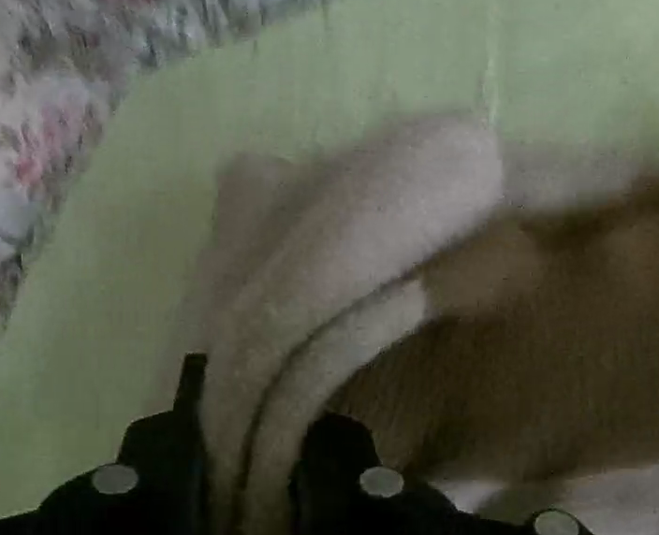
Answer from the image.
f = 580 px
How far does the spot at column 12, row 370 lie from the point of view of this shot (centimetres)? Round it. Approximately 47 centimetres.
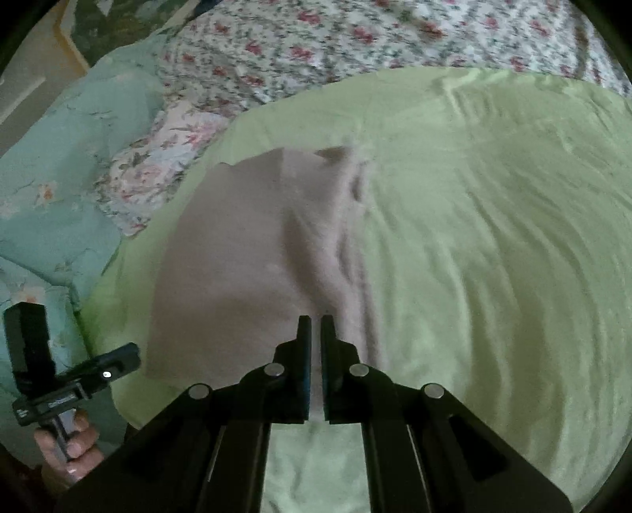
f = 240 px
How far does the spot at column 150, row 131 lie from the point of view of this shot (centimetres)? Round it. Approximately 51 centimetres.
